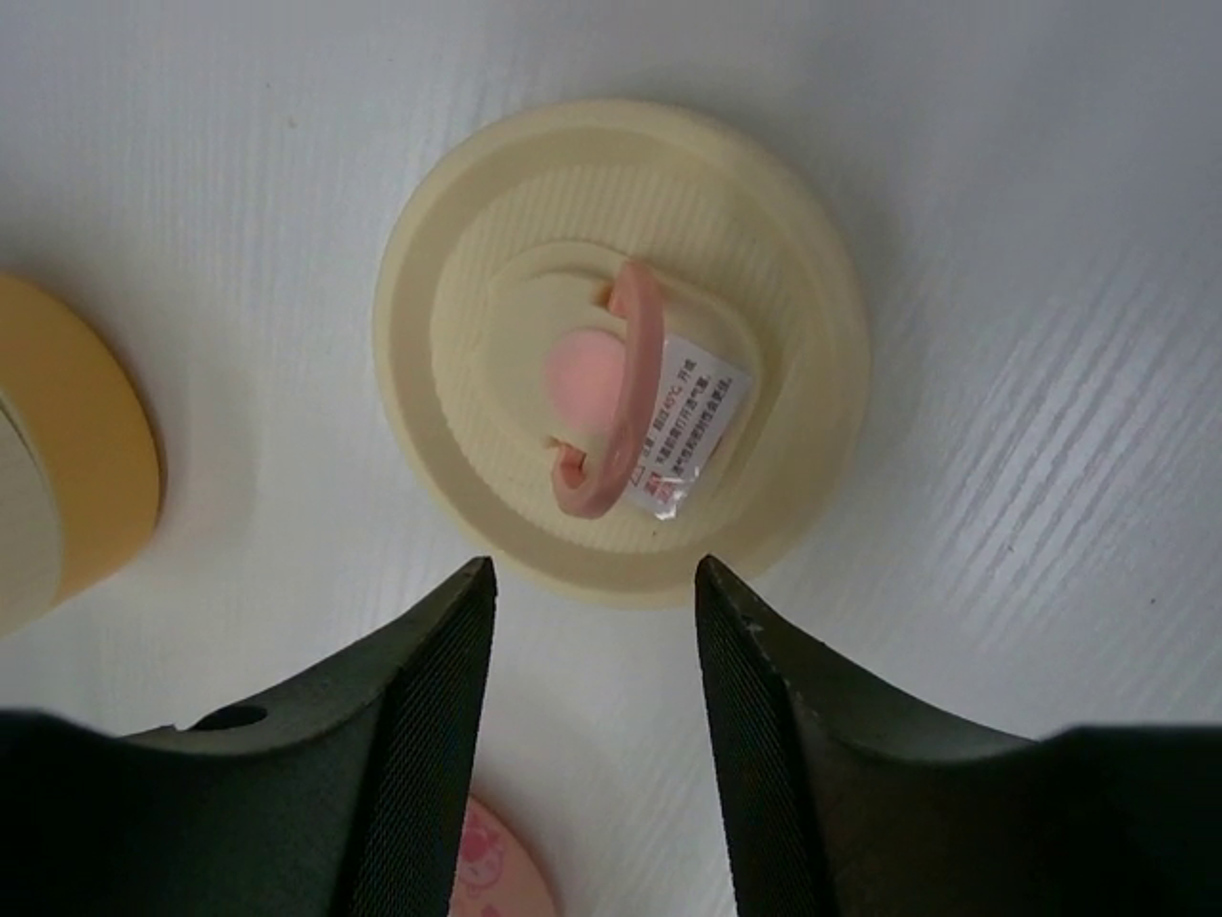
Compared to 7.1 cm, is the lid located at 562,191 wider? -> Yes.
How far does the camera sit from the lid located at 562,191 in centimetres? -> The camera is 15.8 cm from the lid located at 562,191.
